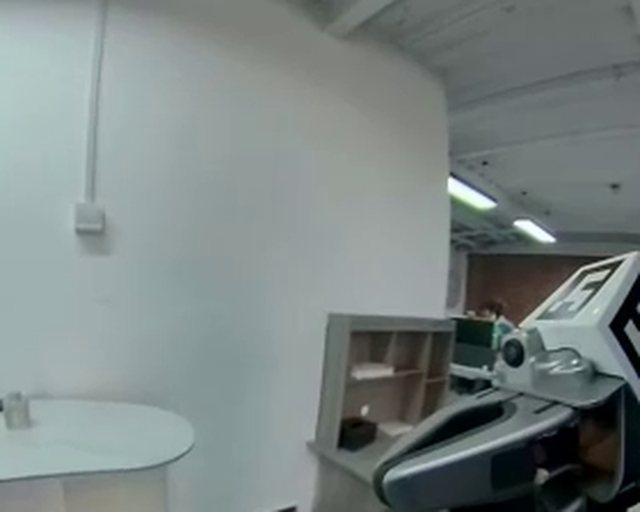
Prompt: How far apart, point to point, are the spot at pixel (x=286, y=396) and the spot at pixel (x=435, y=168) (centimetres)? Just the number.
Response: 163.1

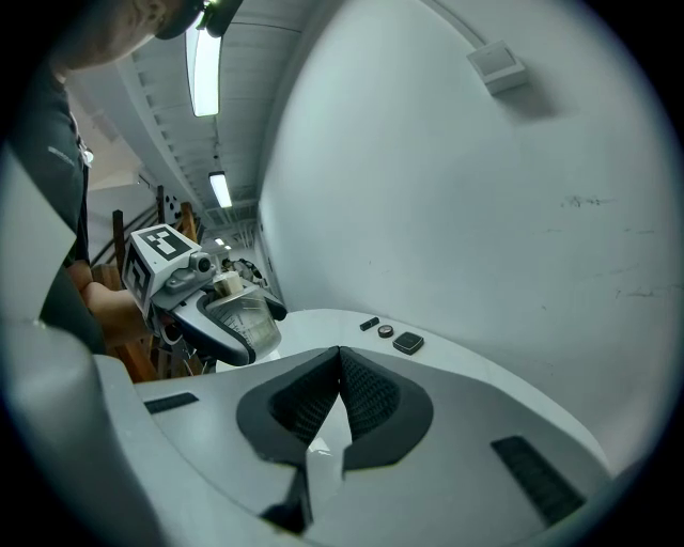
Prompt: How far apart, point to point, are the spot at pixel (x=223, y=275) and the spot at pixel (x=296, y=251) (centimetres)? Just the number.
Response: 122.9

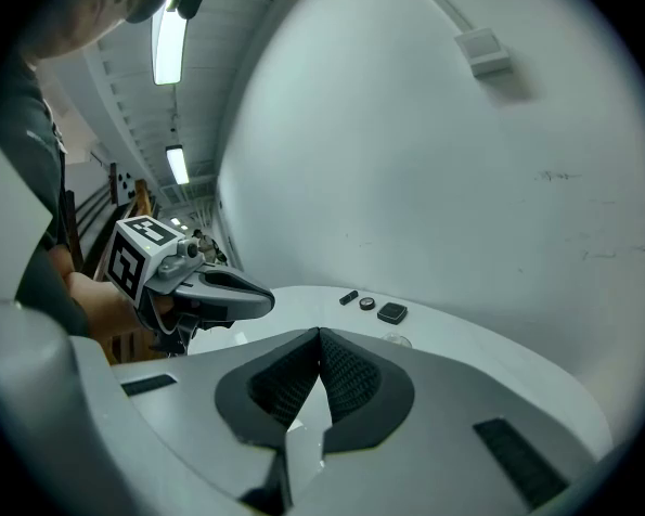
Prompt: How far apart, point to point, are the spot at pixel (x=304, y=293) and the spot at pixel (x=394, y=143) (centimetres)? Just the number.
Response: 64.6

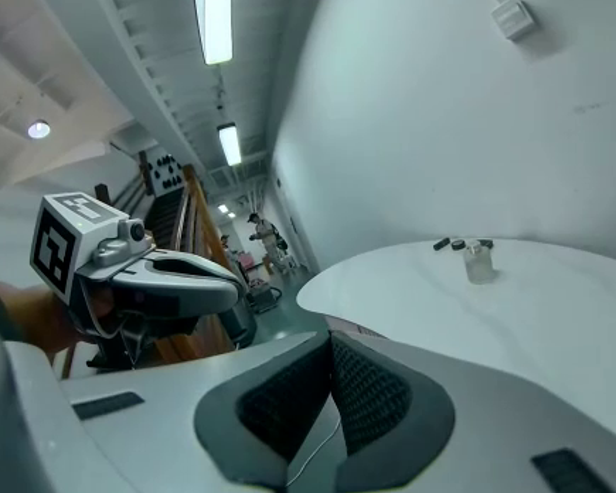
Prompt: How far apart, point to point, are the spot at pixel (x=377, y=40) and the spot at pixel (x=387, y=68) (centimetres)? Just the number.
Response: 13.7

